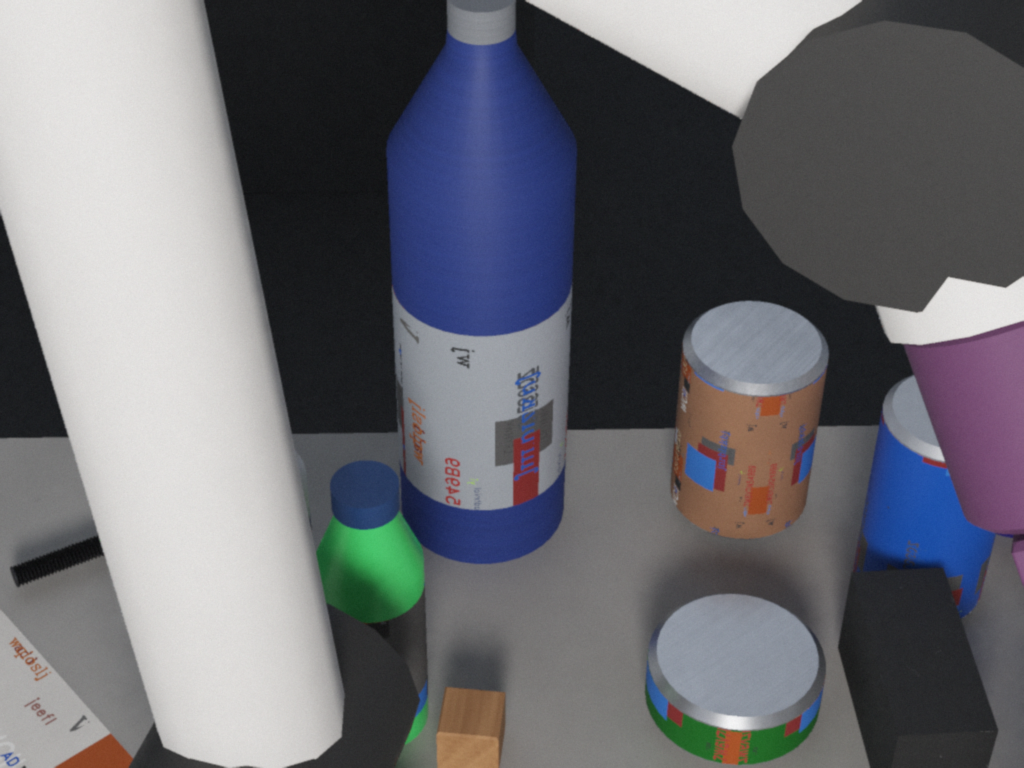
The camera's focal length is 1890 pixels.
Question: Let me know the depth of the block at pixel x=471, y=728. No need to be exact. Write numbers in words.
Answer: eighty-seven centimetres

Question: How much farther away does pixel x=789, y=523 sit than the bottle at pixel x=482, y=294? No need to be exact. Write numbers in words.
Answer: thirteen centimetres

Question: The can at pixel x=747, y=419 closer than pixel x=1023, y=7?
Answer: no

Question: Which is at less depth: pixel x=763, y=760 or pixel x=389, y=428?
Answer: pixel x=763, y=760

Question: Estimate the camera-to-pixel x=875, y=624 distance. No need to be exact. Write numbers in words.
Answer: eighty-nine centimetres

